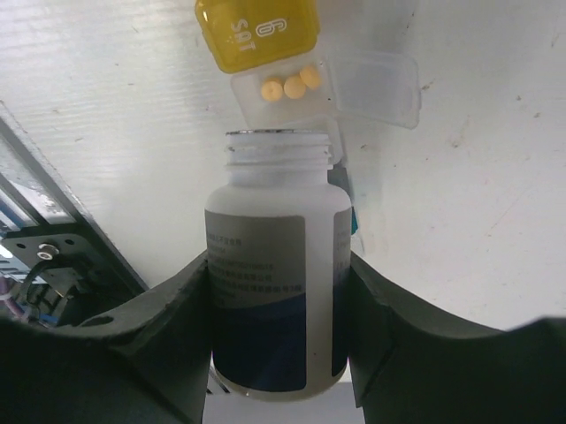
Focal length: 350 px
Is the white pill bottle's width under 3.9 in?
Yes.
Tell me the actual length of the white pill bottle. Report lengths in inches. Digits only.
3.3
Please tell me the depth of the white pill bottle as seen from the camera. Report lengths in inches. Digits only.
3.8
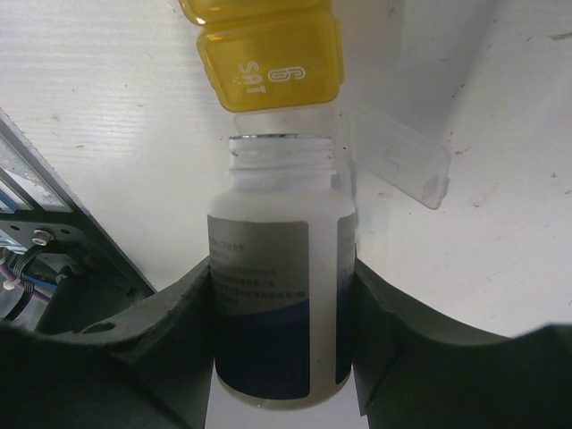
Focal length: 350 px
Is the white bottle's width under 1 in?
No.
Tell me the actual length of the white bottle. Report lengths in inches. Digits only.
3.3
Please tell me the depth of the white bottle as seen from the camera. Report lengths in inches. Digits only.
3.9
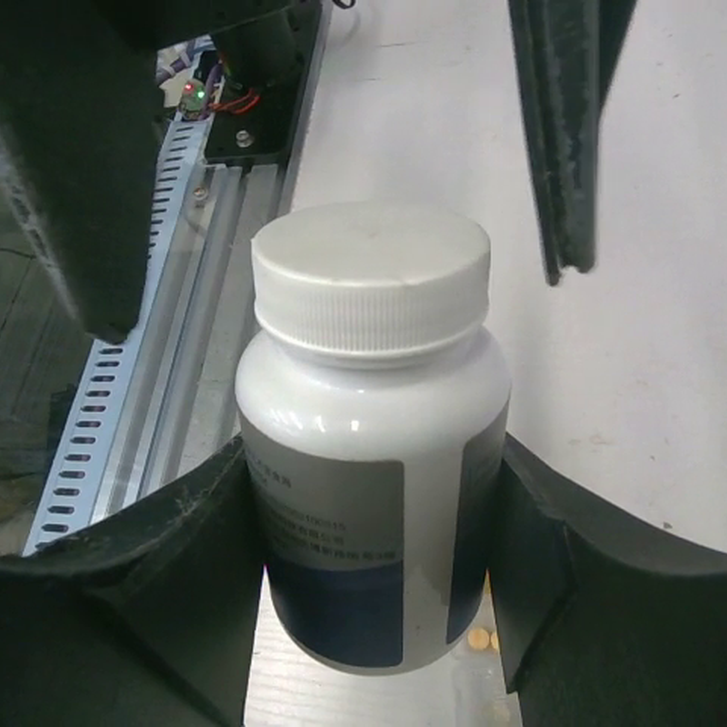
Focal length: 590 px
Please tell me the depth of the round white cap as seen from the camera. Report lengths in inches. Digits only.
3.3
